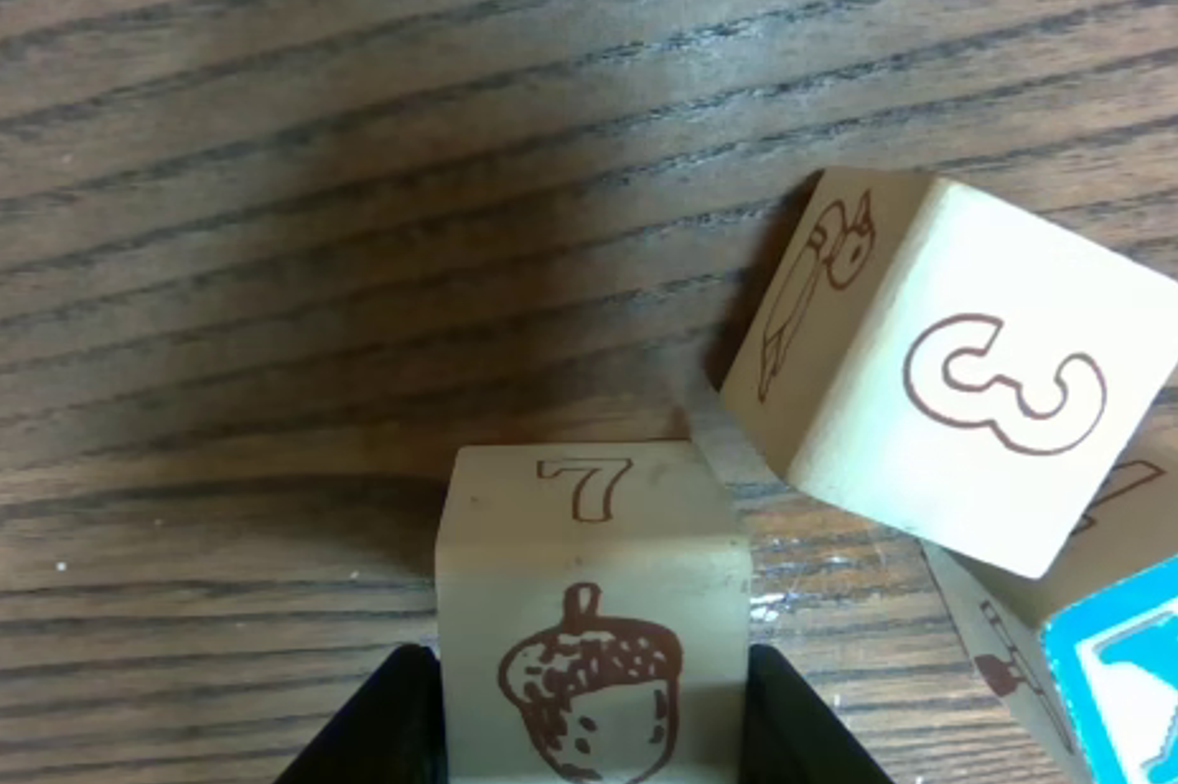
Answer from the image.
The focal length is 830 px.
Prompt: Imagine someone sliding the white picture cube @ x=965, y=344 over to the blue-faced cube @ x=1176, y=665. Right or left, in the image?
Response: Right

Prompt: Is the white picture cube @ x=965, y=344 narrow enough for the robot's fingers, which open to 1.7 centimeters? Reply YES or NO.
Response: NO

